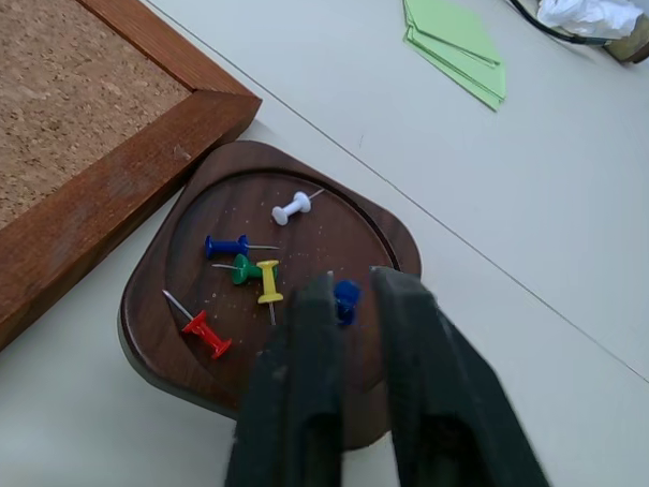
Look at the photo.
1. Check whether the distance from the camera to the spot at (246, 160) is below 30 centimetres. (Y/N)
Y
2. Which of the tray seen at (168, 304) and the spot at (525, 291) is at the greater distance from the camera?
Looks like the spot at (525, 291).
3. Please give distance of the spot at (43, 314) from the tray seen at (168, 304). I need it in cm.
It comes to 3 centimetres.
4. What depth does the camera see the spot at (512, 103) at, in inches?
Roughly 13 inches.
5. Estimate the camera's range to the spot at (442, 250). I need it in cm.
Around 21 centimetres.
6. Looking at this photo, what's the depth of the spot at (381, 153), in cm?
About 22 centimetres.
